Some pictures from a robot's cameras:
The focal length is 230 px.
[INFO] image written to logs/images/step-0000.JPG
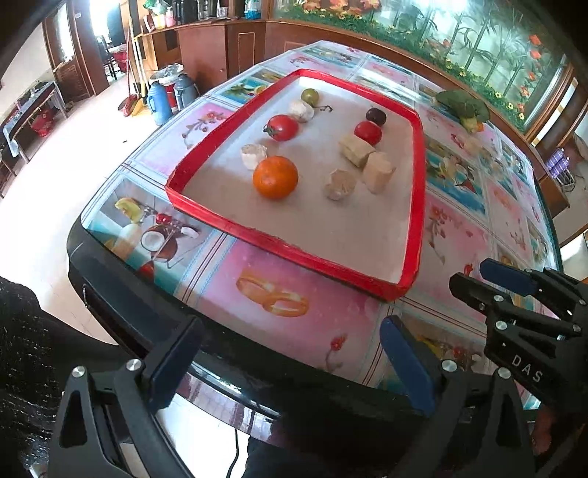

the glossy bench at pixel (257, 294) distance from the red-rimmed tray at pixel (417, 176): 19 centimetres
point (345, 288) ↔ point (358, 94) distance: 30 centimetres
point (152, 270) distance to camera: 15 centimetres
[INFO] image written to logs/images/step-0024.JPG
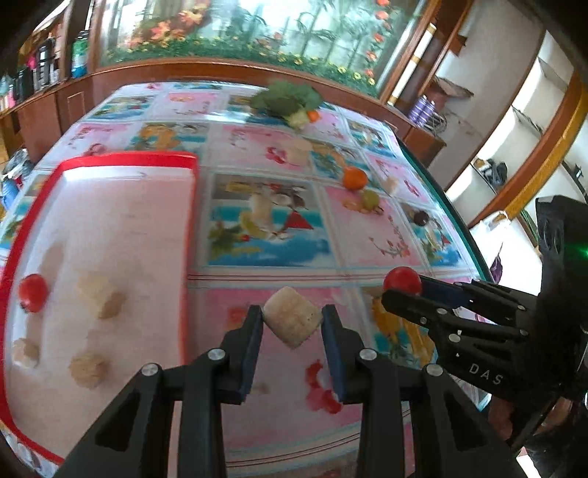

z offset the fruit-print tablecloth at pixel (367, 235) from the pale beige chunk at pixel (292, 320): 16 centimetres
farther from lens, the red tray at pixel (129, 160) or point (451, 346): the red tray at pixel (129, 160)
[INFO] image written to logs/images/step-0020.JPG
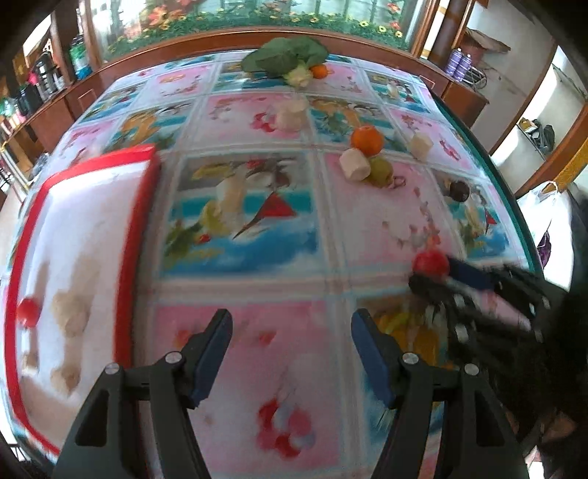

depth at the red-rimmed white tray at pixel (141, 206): 15 centimetres
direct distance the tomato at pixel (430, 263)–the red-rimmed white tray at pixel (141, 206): 22 centimetres
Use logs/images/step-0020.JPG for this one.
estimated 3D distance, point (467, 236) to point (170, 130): 37 centimetres
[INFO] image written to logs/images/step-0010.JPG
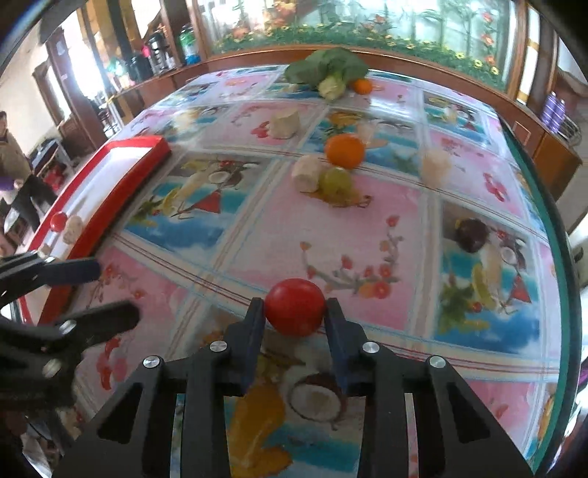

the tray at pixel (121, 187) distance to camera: 19 centimetres
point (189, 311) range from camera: 14 centimetres
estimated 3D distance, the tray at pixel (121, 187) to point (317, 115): 26 centimetres
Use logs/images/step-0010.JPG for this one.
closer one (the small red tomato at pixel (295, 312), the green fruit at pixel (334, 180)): the small red tomato
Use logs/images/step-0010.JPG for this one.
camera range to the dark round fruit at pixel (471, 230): 13 centimetres
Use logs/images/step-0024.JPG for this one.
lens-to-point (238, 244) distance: 20 centimetres
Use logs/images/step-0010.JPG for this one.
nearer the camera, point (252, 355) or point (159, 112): point (252, 355)
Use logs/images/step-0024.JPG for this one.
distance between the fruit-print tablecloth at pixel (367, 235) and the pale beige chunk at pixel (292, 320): 19 centimetres
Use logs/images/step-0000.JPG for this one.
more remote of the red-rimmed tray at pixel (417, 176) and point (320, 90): point (320, 90)
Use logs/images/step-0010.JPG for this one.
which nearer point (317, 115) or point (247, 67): point (317, 115)
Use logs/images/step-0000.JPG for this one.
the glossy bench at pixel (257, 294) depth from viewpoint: 16 centimetres
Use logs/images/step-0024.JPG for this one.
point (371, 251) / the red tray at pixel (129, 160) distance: 30 centimetres
